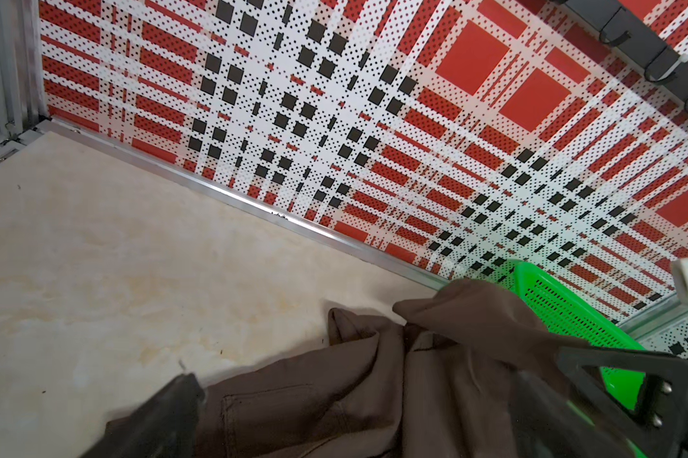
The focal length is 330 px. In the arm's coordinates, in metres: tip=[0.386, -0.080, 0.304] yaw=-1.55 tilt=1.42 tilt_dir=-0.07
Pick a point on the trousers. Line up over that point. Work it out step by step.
Trousers: pixel (335, 422)
Where the gripper would land: below the image
Error right in the image ≈ 0.121 m
Error up in the image ≈ 0.107 m
Image right, in the arm's axes = (cos(yaw), sin(yaw)) = (cos(-1.55), sin(-1.55)) = (0.021, -1.000)
Image up, in the arm's axes = (-sin(yaw), cos(yaw)) = (1.000, 0.021)
Move = error right × image right + error up × image up = 0.121 × (0.021, -1.000) + 0.107 × (1.000, 0.021) = (0.110, -0.119) m
Goal = tip + move = (0.386, -0.080) + (0.110, -0.119) = (0.496, -0.199) m
Length of the move = √(0.110² + (-0.119)²) = 0.162 m
Lined up to begin with (within 0.02 m)? 0.162 ≥ 0.02, so no
